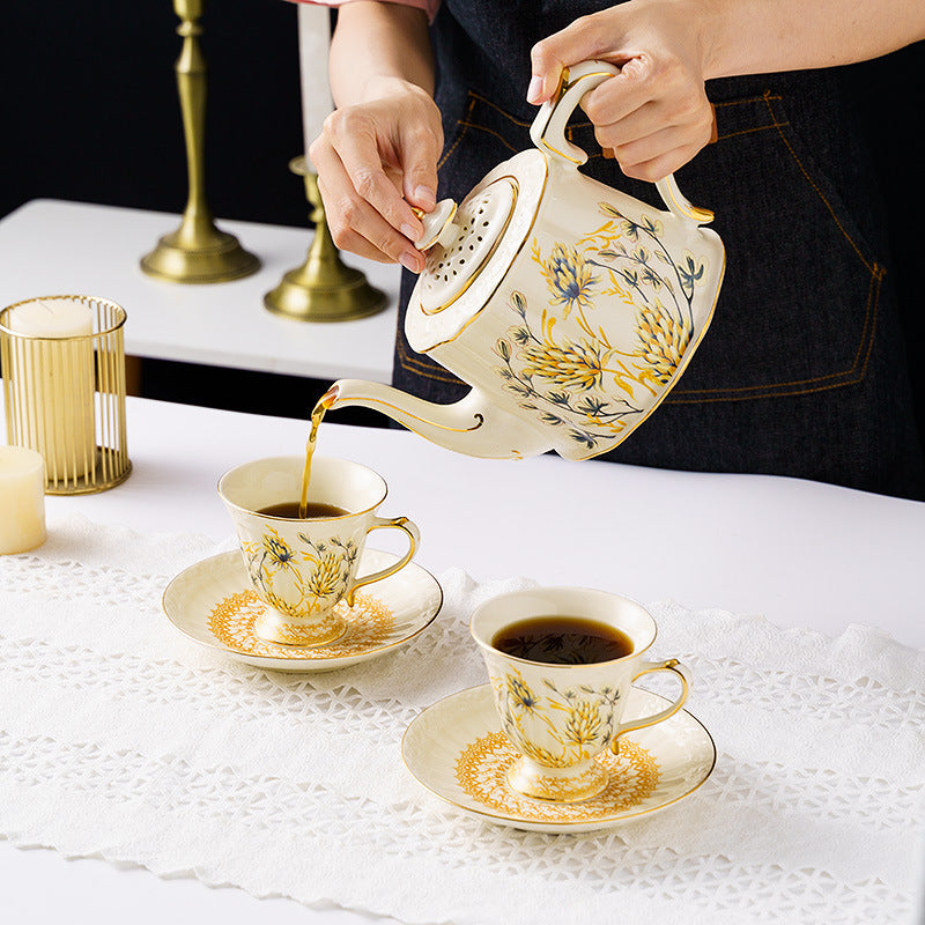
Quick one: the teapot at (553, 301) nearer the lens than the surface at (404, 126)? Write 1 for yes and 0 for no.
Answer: 1
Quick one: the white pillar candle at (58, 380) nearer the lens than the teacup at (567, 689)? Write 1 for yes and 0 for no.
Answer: 0
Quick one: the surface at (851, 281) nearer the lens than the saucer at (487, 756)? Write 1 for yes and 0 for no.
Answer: 0
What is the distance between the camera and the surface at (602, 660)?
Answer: 0.948 metres.
